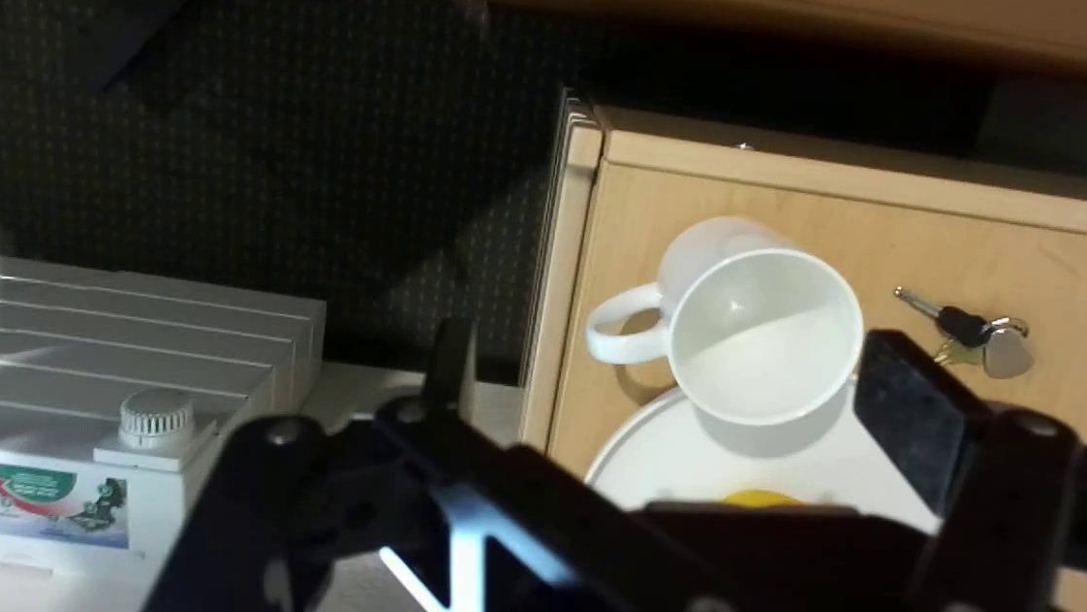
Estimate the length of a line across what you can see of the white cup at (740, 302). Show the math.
Actual size ~ 9.3 cm
Opposite edges: (693, 401), (775, 233)
Size in the image = sqrt((775 - 693)**2 + (401 - 233)**2) = 187 px
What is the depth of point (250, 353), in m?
0.889
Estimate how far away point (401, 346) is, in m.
1.261
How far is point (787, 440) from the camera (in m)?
0.464
